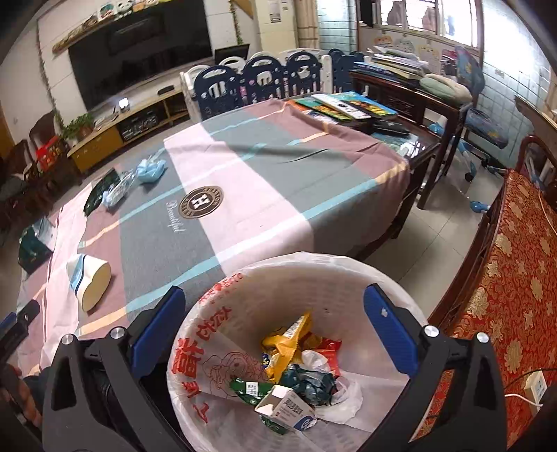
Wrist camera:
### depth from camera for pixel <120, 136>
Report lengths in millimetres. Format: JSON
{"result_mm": 1699}

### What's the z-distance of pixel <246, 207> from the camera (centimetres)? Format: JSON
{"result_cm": 32.8}

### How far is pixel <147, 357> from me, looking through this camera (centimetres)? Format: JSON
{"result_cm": 6.7}

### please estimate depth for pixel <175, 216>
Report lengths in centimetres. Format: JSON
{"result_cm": 33.6}

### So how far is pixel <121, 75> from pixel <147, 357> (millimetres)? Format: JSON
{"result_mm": 2823}

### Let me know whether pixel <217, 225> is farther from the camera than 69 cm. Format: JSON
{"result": false}

